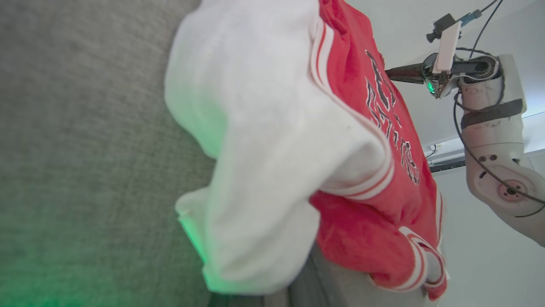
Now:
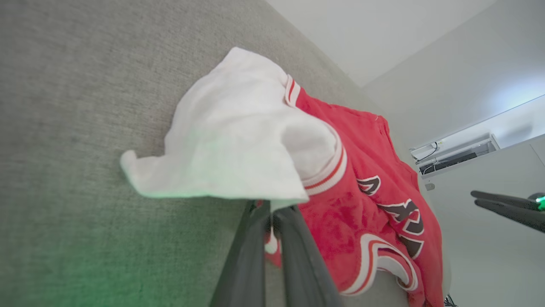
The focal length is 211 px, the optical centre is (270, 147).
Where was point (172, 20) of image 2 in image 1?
out of view
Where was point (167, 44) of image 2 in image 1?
out of view
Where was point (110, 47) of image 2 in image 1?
out of view
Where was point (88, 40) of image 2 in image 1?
out of view
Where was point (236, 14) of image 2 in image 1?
out of view
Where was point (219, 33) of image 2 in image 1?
out of view
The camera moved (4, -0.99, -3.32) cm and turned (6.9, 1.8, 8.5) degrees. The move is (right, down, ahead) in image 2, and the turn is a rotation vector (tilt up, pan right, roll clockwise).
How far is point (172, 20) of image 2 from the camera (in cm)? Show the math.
In image 1: out of view, so can't triangulate
Depth ≈ 14.1 cm
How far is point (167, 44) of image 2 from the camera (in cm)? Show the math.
In image 1: out of view, so can't triangulate
Depth ≈ 13.0 cm
